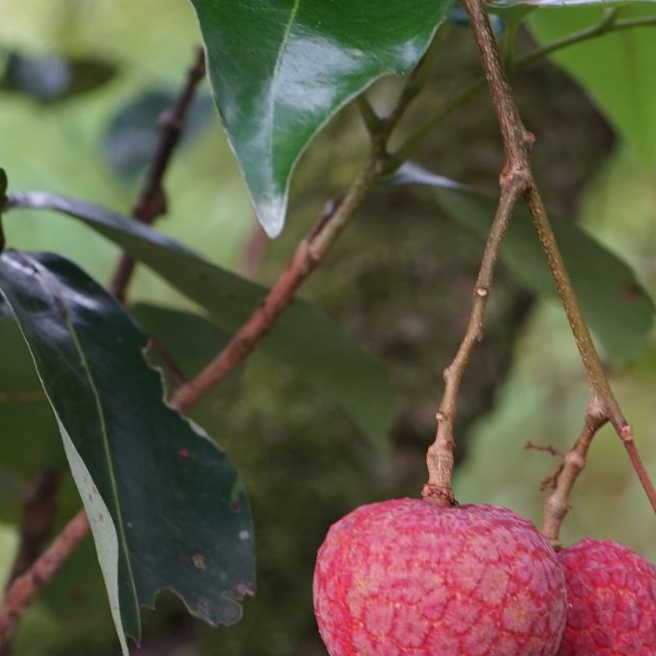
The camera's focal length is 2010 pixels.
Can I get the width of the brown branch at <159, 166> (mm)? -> Approximately 4 mm
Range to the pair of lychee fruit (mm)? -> Approximately 269 mm
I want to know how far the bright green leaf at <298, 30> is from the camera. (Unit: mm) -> Approximately 264 mm
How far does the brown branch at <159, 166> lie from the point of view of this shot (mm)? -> Approximately 387 mm
